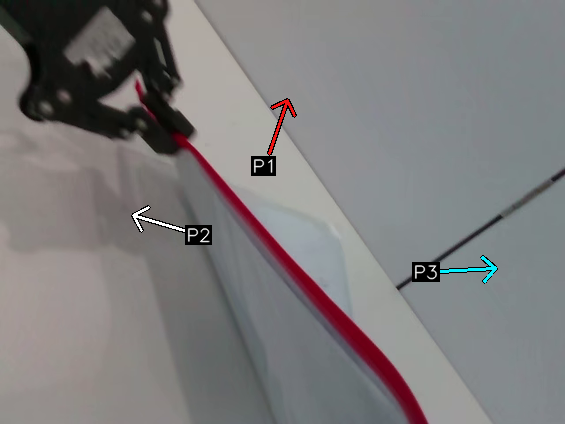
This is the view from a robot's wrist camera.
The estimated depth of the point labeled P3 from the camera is 41 cm.
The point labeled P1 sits 51 cm from the camera.
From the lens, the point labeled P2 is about 35 cm away.
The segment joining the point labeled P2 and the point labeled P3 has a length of 27 cm.
